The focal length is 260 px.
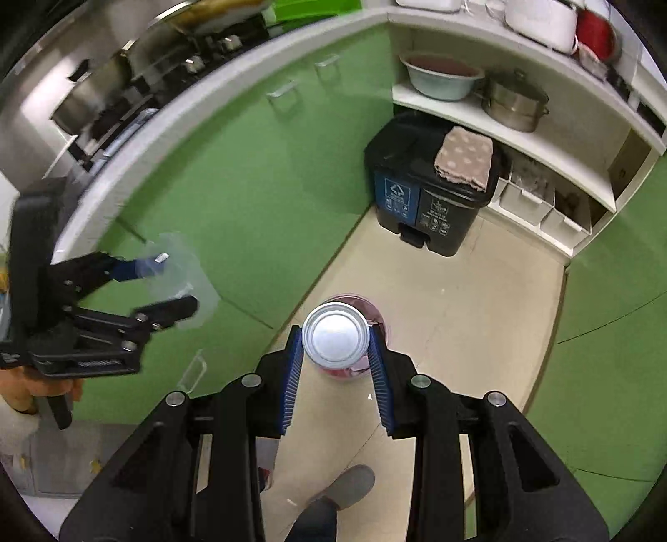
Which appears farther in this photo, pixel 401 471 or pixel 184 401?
pixel 401 471

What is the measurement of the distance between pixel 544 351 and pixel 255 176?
1.096 meters

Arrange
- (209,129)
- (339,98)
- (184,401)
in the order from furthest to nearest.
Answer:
(339,98) > (209,129) > (184,401)

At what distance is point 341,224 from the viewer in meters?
0.876

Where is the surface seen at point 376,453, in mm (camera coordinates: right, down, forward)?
(142, 599, 675)

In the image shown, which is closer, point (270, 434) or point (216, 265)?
point (270, 434)

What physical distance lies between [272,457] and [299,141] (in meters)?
0.952

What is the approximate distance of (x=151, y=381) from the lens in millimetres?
408

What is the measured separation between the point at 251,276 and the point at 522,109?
984 mm

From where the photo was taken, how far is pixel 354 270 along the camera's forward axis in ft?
3.181

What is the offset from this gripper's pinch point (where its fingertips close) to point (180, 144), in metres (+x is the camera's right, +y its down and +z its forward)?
(-0.211, -0.209, 0.149)

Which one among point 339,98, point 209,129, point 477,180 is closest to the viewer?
point 209,129

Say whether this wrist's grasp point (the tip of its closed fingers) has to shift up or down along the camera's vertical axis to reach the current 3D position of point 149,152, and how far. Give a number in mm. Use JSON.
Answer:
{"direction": "up", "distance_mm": 186}

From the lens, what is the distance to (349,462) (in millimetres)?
674

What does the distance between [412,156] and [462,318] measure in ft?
1.872

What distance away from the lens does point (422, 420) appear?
0.202 feet

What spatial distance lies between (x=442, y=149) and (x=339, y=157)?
11.96 inches

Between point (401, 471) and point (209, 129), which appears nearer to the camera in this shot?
point (209, 129)

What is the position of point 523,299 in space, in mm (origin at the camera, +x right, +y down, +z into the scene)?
(744, 115, 799)

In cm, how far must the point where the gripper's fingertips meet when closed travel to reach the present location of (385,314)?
78.0

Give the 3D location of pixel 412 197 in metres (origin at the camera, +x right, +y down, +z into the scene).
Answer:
(0.249, -0.226, 0.754)

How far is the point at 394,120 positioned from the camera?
0.783m

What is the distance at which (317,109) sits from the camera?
479 mm

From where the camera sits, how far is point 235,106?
0.316 meters

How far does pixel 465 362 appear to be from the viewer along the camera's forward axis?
0.753m

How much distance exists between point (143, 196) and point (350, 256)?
800 millimetres

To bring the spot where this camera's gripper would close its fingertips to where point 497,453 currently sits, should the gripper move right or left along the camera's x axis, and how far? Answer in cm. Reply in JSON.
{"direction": "right", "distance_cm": 4.3}
